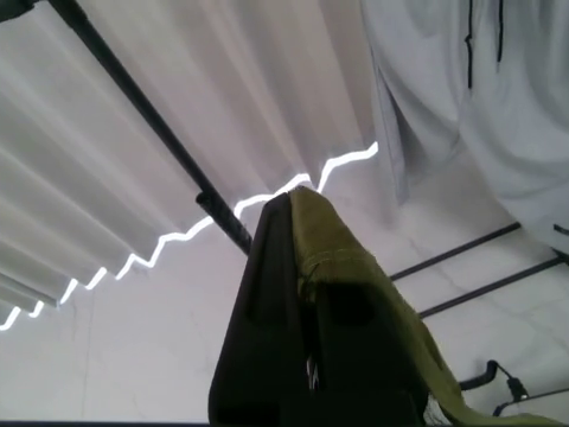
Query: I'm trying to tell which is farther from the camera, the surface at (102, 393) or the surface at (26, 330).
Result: the surface at (26, 330)
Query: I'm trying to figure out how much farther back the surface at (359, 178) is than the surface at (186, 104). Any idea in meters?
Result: 0.27 meters
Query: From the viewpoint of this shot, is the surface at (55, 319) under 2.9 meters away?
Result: yes
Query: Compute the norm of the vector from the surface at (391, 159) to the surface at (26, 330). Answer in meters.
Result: 1.72 meters
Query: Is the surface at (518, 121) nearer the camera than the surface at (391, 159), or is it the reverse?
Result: the surface at (518, 121)
